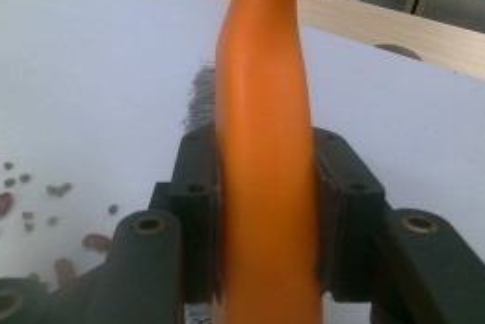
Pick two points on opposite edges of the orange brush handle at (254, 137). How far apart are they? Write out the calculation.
Real size: about 2.0 cm
Endpoints: (218, 137), (311, 137)
Size in pixels = 311 - 218 = 93 px
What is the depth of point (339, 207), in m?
0.075
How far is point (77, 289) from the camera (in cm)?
6.5
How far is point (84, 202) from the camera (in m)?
0.229
